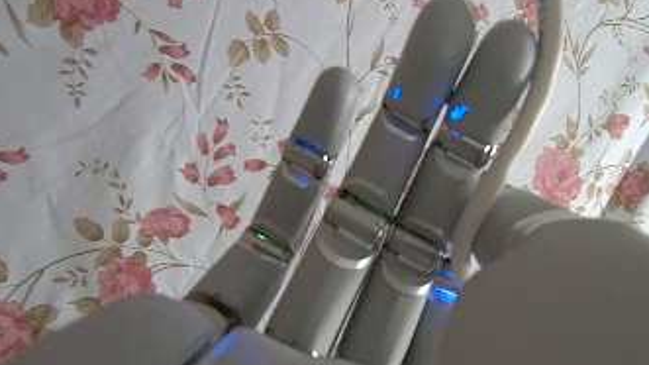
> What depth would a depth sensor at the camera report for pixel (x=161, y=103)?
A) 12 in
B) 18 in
B
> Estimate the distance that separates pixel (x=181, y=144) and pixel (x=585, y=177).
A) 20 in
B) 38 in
A
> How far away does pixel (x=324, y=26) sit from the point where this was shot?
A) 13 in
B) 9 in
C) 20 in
C
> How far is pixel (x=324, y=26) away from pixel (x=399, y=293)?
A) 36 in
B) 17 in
B
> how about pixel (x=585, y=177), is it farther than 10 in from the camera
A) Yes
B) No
A
